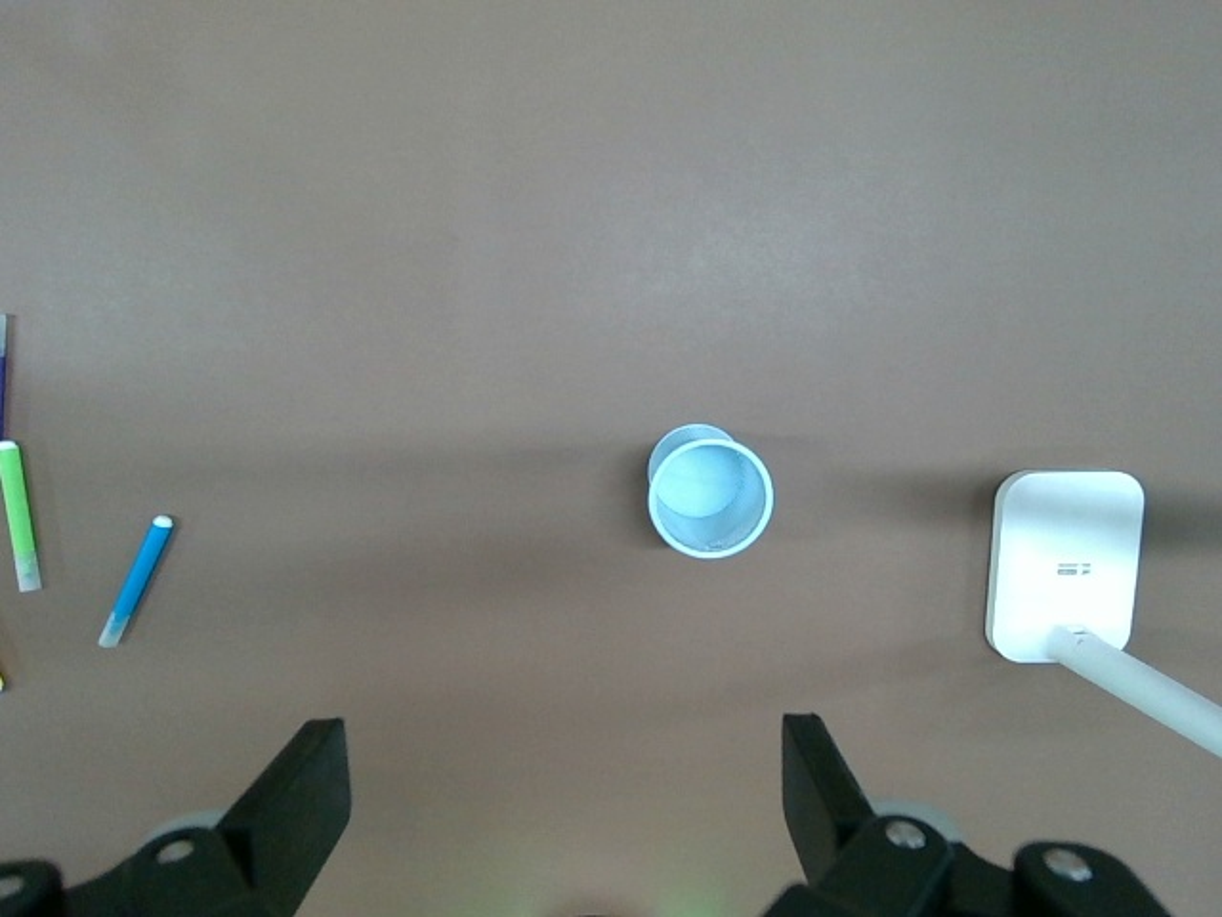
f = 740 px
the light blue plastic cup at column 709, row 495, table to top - 0.099 metres
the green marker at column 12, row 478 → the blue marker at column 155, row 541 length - 0.131 metres
